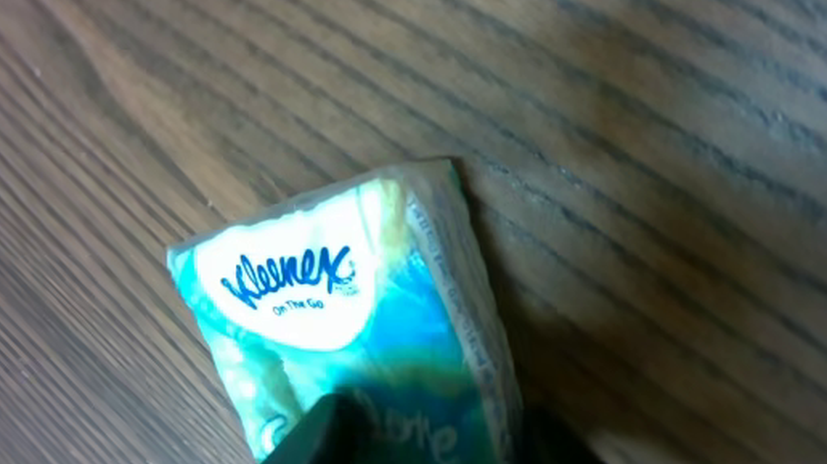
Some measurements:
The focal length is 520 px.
Taken left-right from the claw, the teal packet at <334, 289> is located 0.018 metres to the left.
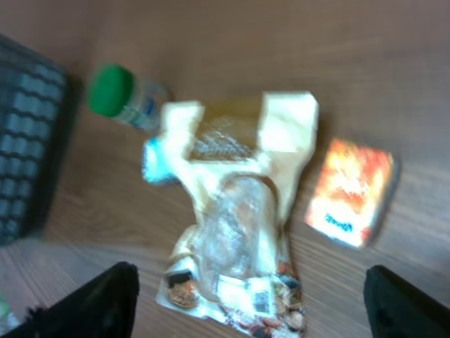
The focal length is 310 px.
Taken left-right from the claw, the jar at <127, 98> is located 0.157 metres to the left.
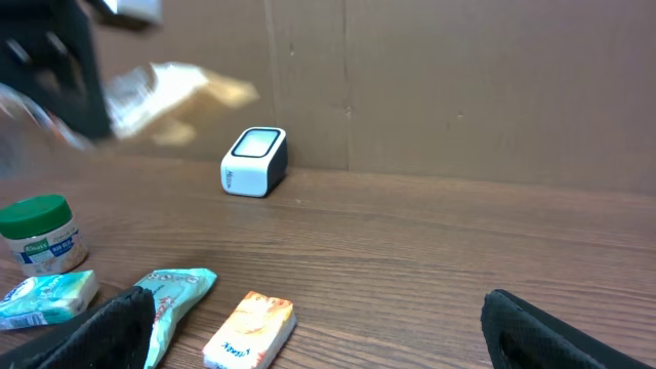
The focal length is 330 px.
Taken left-right from the claw, the teal packet at <178, 286> is located 0.152 metres to the left.
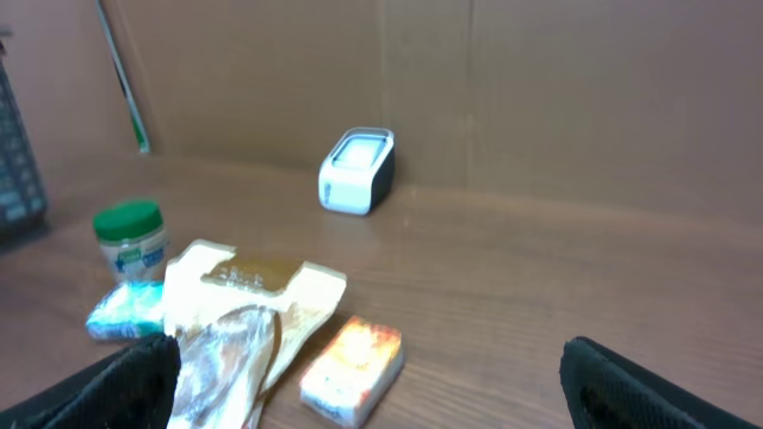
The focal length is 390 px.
Taken left-right from the claw, the jar at <128, 225> is located 0.264 metres to the left.
